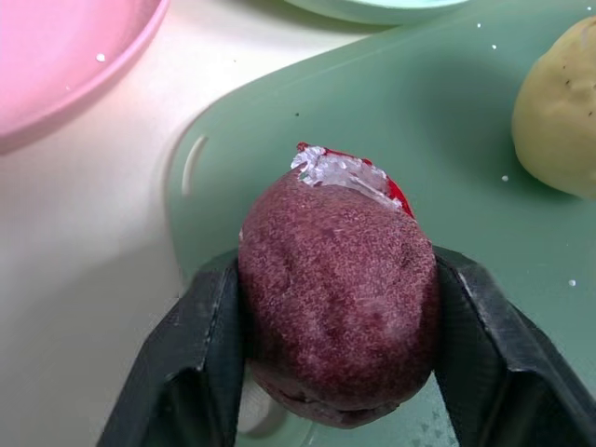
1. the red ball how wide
About 4.1cm.
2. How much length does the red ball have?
About 6.6cm.
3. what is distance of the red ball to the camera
About 6.9cm.
